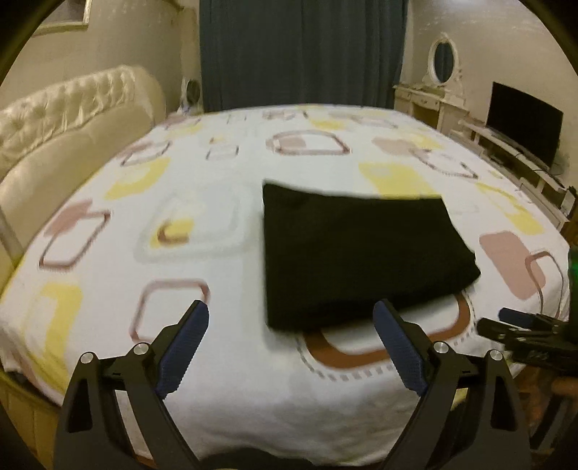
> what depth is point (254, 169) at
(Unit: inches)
Close to 20.7 inches.
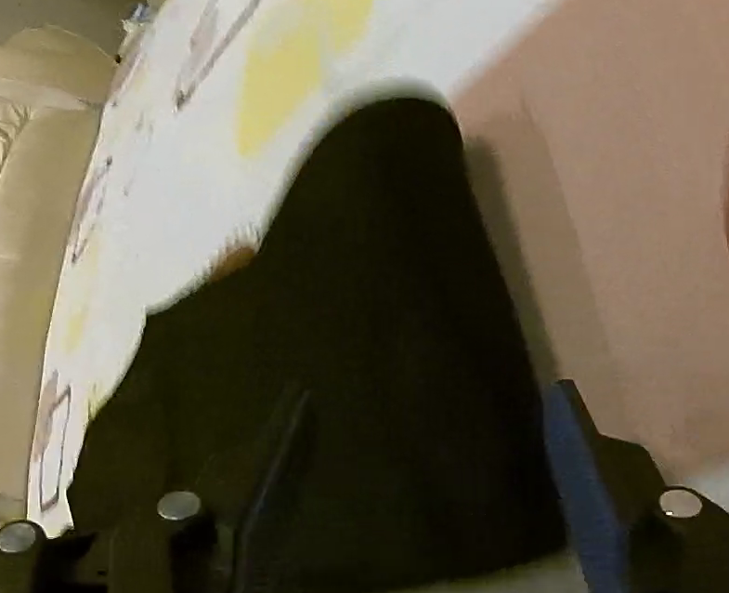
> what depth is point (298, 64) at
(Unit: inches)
Close to 15.3 inches.
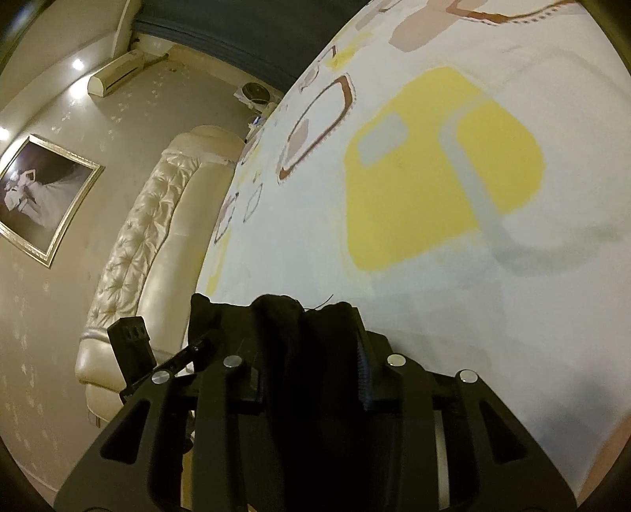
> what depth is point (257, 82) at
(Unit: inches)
Close to 89.1 inches.
